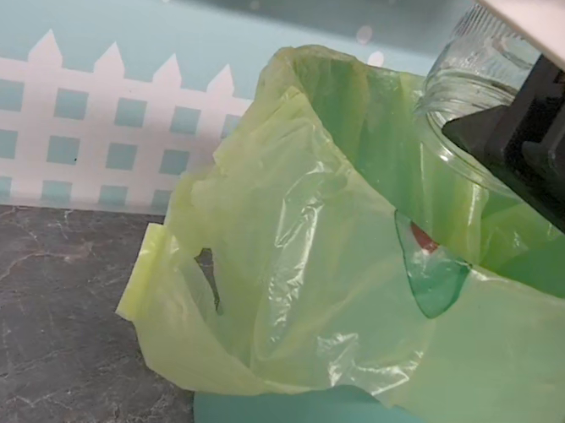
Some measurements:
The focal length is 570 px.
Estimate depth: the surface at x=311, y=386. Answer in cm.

20.5 centimetres.

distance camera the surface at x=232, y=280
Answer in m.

0.240 metres.

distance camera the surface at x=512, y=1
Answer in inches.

6.8 inches.

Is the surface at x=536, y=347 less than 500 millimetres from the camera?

Yes.

